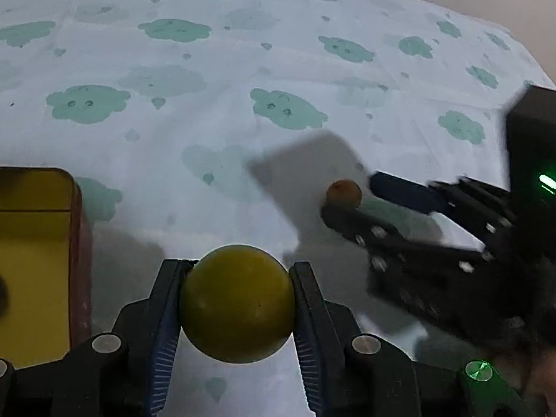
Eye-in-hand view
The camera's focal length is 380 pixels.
> Does the round yellow-green fruit measure less than 20 mm from side to side?
no
